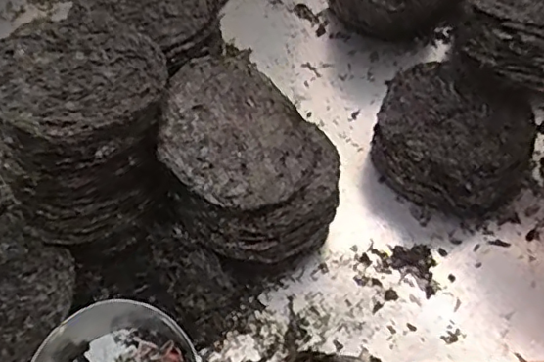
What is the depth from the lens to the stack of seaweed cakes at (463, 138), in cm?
81.2
